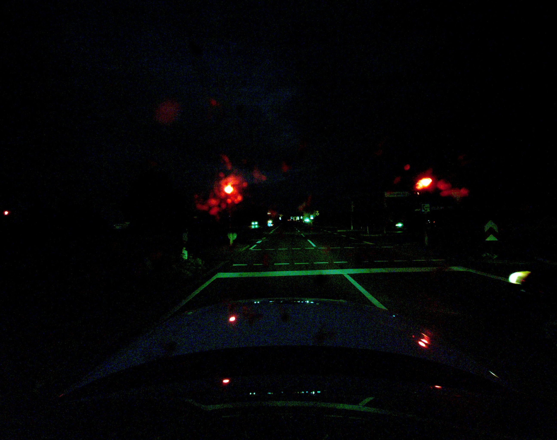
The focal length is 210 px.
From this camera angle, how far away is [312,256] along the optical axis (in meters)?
8.58

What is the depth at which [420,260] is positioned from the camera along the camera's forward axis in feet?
24.4

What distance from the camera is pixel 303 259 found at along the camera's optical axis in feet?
25.6

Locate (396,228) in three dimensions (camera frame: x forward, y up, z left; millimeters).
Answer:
(23837, -1115, -13077)

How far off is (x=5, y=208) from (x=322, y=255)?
19098 millimetres

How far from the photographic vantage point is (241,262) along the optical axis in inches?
301

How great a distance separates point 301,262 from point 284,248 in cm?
359

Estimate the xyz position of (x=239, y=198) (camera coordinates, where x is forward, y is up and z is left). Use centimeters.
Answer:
(1203, 116, 250)

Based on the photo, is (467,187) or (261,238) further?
(261,238)

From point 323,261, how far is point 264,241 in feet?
27.8

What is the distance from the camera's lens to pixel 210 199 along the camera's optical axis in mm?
36831

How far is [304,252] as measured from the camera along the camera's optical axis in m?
9.69

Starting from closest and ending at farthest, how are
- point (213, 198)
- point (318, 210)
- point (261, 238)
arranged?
point (261, 238) → point (213, 198) → point (318, 210)

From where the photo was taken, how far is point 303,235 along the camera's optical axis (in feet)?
65.8

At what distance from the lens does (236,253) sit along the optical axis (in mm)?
9780

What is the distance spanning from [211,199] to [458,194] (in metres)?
33.7

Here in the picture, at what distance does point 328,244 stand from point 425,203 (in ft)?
18.3

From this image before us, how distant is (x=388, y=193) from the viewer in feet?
61.3

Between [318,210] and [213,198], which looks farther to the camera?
[318,210]

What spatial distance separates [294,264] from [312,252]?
99.4 inches

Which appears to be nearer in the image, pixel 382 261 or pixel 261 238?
pixel 382 261

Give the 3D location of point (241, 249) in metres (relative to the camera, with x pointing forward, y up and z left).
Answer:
(10.85, -1.55, 2.13)

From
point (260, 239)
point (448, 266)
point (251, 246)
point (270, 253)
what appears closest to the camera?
point (448, 266)
